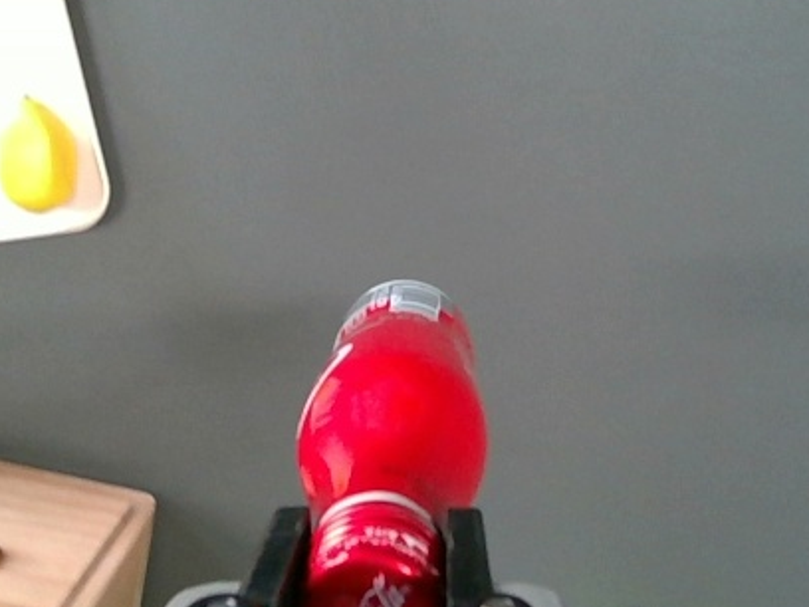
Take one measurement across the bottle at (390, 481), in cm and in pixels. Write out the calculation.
Real size ≈ 4.2 cm
Edge pixels: (302, 481), (478, 481)
Size in the image = 478 − 302 = 176 px
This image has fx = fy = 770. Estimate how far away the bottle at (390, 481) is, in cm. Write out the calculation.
Depth = focal length × real size / size in the image = 770 × 4.2 / 176 = 18.4 cm
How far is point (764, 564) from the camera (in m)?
0.69
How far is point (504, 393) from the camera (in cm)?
64.3
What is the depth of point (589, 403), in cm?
64.6
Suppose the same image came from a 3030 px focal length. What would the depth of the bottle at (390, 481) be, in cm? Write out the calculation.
Depth = focal length × real size / size in the image = 3030 × 4.2 / 176 = 72.3 cm
